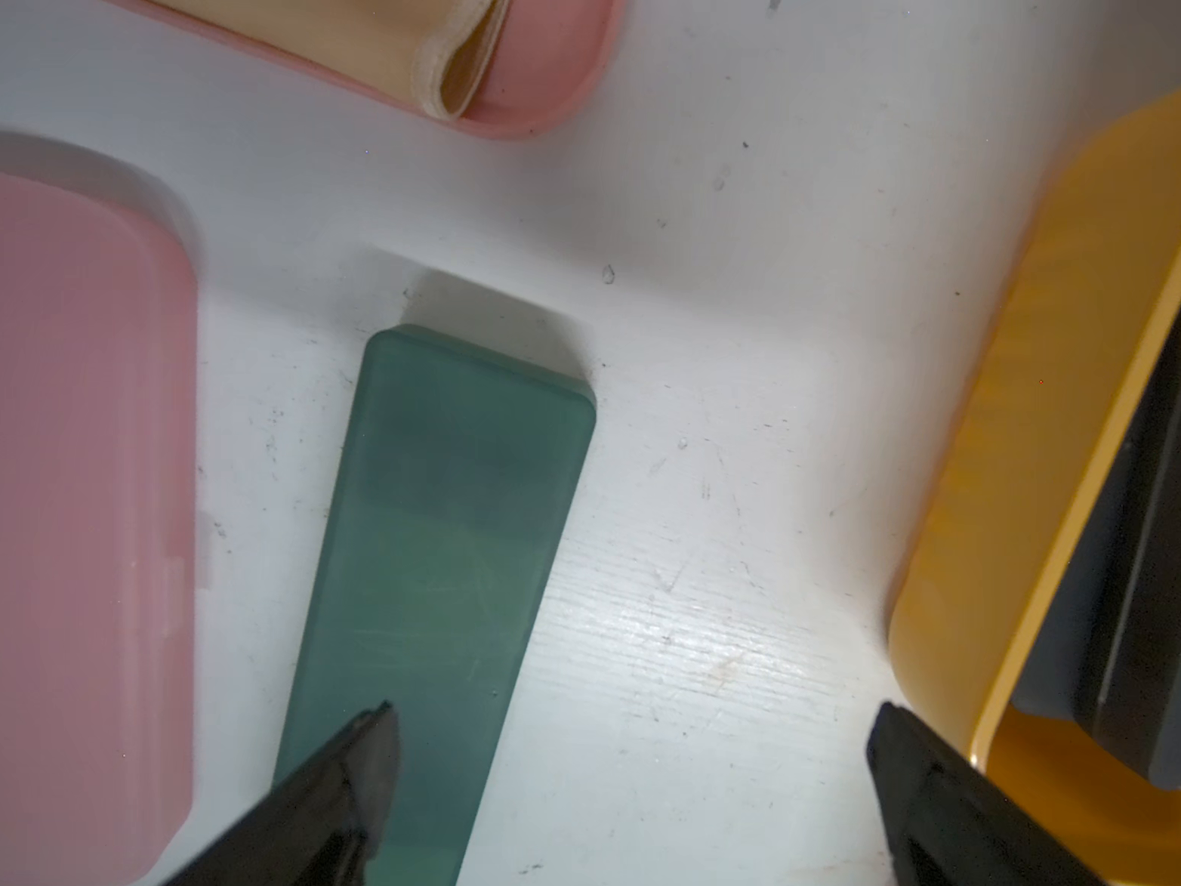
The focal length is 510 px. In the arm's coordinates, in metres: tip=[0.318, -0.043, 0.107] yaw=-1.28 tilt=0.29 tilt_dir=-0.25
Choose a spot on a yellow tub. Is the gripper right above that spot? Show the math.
Yellow tub: at (1014, 480)
Going straight down, the gripper lands at: (596, 531)
Error right in the image ≈ 0.125 m
Error up in the image ≈ 0.025 m
Image right, in the arm's axes = (cos(yaw), sin(yaw)) = (cos(-1.28), sin(-1.28)) = (0.287, -0.958)
Image up, in the arm's axes = (-sin(yaw), cos(yaw)) = (0.958, 0.287)
Move = error right × image right + error up × image up = 0.125 × (0.287, -0.958) + 0.025 × (0.958, 0.287) = (0.060, -0.113) m
Target = tip + move = (0.318, -0.043) + (0.060, -0.113) = (0.378, -0.156) m
Length of the move = √(0.060² + (-0.113)²) = 0.128 m
Lined up (within 0.02 m)? 0.128 ≥ 0.02, so no
